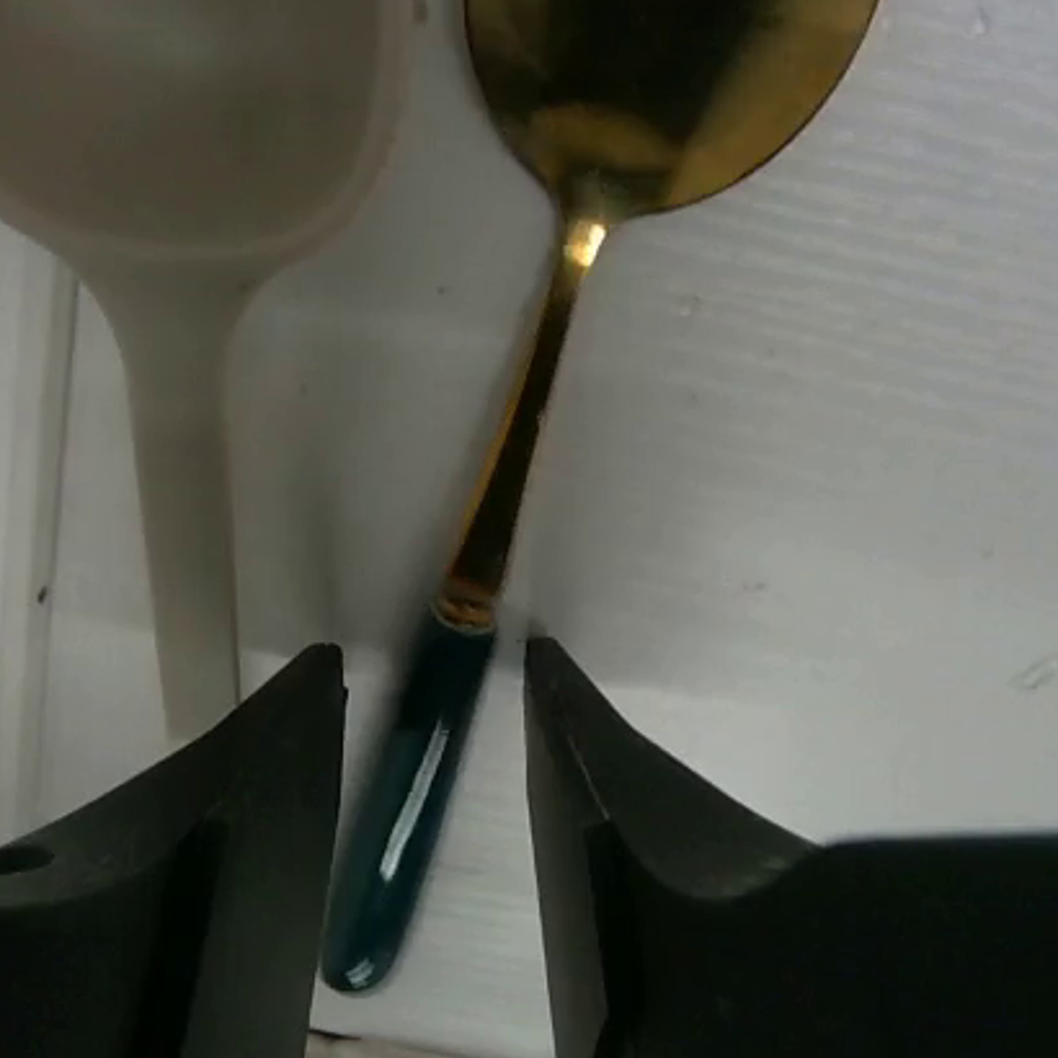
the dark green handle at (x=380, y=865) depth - 17 centimeters.
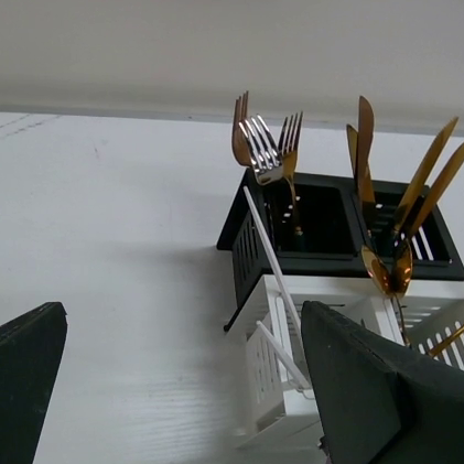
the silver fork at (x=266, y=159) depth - 36 centimeters.
